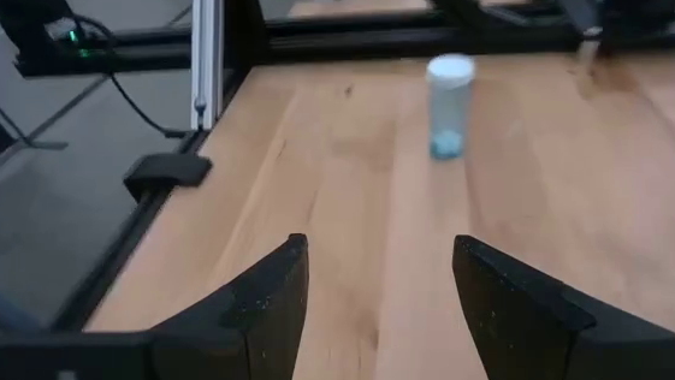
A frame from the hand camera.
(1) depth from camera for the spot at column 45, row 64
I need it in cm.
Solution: 43.5cm or so.
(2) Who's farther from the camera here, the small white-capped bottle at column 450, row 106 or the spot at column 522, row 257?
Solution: The small white-capped bottle at column 450, row 106.
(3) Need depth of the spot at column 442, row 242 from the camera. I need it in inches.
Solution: The spot at column 442, row 242 sits about 8.2in away.
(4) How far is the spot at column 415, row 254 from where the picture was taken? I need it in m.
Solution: I'd say 0.205m.
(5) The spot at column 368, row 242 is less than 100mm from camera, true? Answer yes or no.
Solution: no
